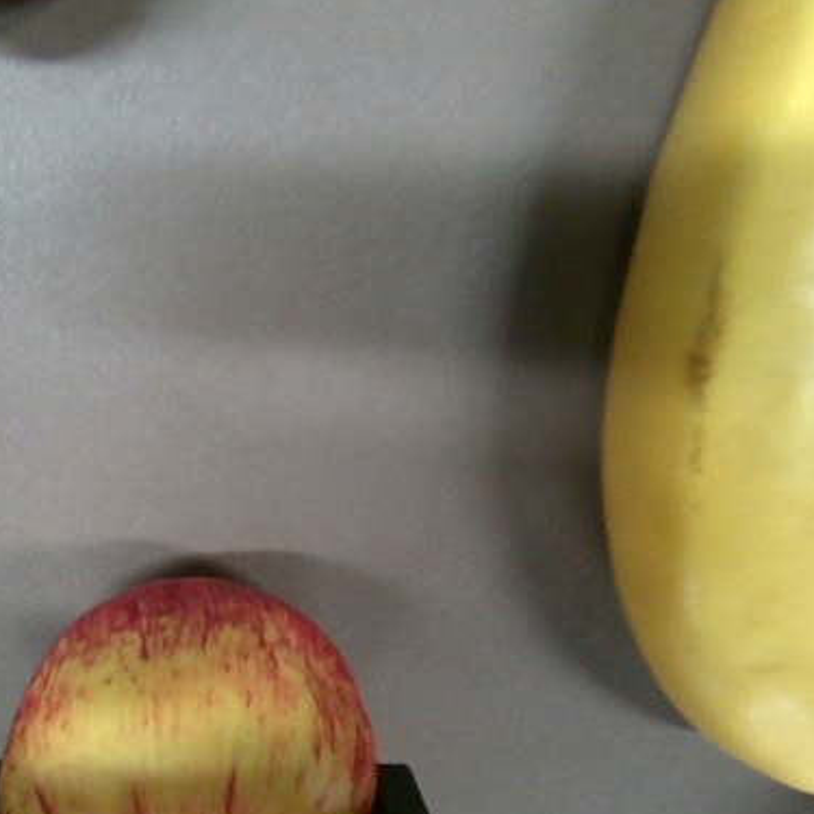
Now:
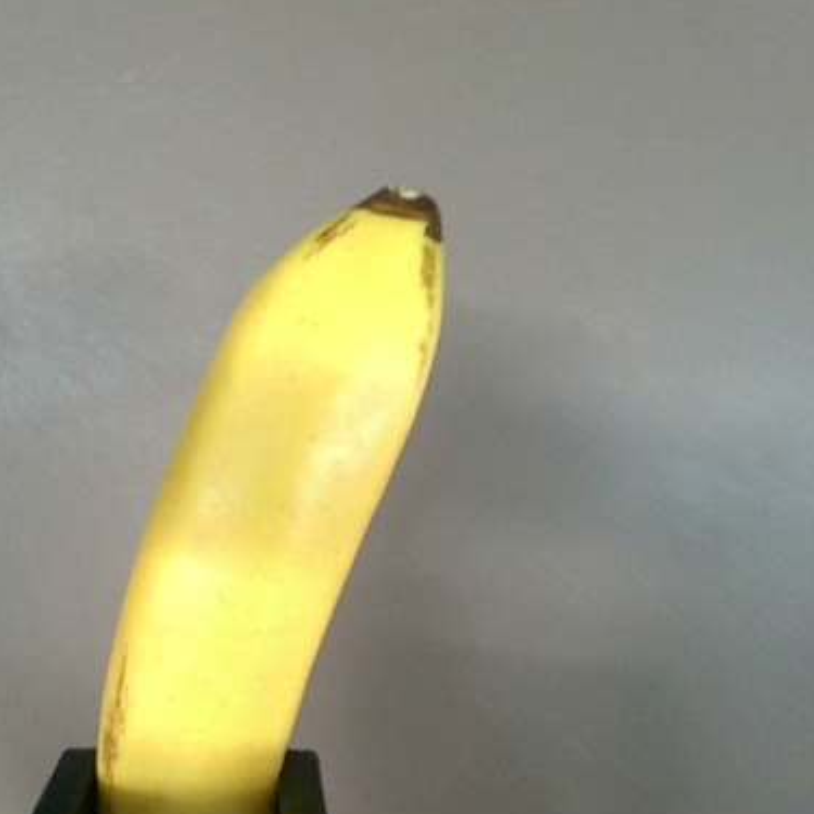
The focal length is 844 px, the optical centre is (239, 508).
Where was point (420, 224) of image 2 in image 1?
out of view
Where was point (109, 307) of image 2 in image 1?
out of view
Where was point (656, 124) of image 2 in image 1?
out of view
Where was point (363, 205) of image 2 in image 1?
out of view
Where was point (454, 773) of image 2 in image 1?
out of view
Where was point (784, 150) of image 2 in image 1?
out of view
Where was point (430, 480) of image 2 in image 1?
out of view
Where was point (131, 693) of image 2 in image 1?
moved
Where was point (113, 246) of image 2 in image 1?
out of view
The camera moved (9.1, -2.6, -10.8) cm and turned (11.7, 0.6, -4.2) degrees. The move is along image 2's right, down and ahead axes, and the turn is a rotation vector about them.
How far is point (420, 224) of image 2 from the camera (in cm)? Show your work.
Match in image 1: out of view, so can't triangulate
Depth ≈ 12.6 cm
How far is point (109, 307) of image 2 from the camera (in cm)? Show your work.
Match in image 1: out of view, so can't triangulate
Depth ≈ 26.5 cm
